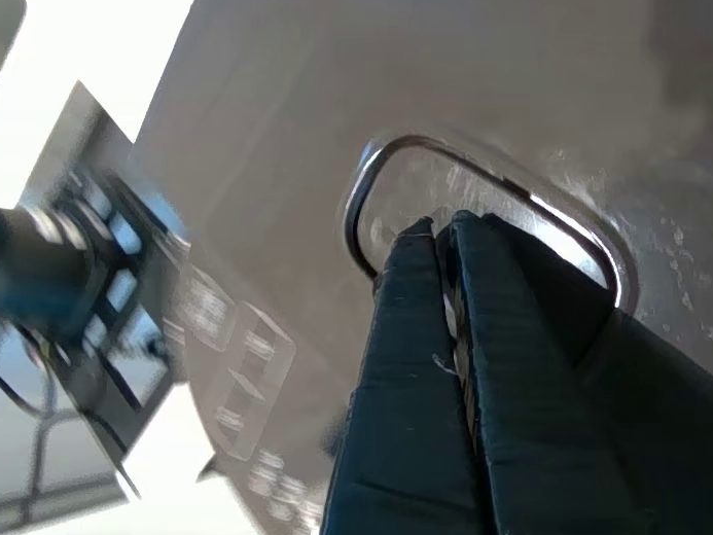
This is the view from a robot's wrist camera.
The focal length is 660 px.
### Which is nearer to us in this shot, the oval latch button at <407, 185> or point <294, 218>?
oval latch button at <407, 185>

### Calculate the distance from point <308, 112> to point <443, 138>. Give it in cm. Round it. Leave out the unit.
5

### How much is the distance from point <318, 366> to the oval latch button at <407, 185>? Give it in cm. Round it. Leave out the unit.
6

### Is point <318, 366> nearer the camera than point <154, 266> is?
Yes.

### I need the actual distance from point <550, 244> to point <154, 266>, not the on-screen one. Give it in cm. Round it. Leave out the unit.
40

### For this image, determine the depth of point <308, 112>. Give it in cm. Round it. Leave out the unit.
19

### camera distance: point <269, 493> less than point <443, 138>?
No.

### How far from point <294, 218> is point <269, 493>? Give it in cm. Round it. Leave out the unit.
8

